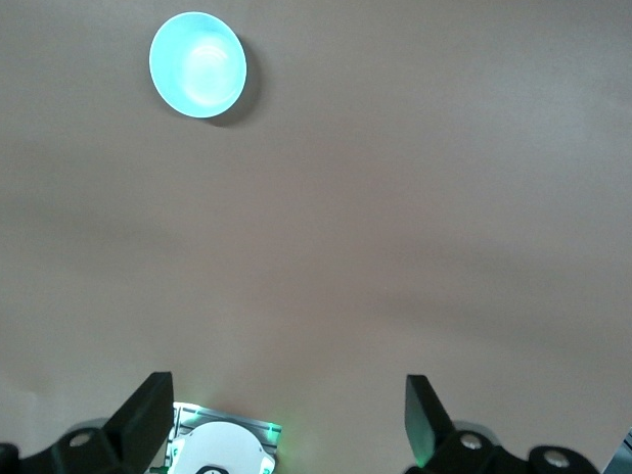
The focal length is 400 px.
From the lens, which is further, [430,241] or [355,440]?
[355,440]

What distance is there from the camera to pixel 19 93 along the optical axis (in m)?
0.545

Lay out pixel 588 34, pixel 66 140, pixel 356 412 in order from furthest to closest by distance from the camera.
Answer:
pixel 356 412, pixel 66 140, pixel 588 34

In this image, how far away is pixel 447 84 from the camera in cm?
51.7

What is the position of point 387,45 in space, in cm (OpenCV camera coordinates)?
(9.2, -24.6, 50.7)

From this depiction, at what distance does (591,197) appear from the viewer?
55.4 centimetres

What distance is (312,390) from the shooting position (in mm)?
672

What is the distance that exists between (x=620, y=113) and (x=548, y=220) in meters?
0.162

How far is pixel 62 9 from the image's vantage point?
511 millimetres

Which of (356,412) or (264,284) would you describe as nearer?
(264,284)

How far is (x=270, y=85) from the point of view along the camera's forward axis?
528 millimetres

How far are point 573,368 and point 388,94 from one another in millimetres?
532

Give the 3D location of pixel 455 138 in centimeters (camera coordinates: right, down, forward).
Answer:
(19.1, -13.5, 53.8)

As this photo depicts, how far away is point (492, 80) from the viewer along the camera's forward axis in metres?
0.513

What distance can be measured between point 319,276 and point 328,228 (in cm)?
7.8

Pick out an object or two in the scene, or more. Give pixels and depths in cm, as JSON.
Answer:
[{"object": "blue bowl", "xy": [198, 64], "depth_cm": 52.0}]

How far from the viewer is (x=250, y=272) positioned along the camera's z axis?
2.004 ft

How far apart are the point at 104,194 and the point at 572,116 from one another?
2.179 feet
